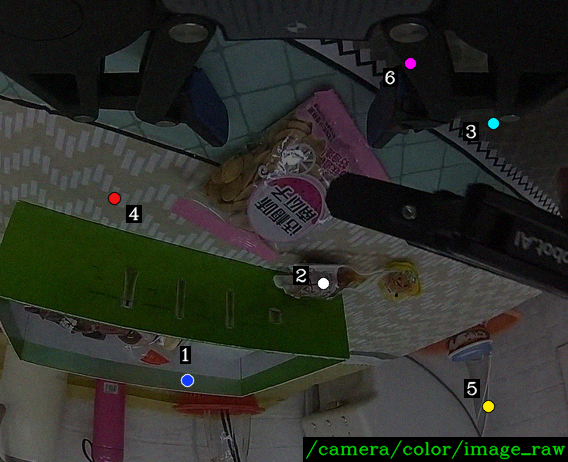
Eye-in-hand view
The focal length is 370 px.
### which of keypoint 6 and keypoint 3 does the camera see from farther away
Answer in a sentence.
I'd go with keypoint 3.

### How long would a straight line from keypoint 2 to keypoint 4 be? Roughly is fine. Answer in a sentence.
My estimate is 16 centimeters.

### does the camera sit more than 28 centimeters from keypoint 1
Yes

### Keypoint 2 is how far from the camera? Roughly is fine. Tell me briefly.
Roughly 27 centimeters.

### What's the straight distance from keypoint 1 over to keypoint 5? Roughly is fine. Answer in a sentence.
I get 96 centimeters.

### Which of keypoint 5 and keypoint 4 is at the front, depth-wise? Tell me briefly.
Keypoint 4.

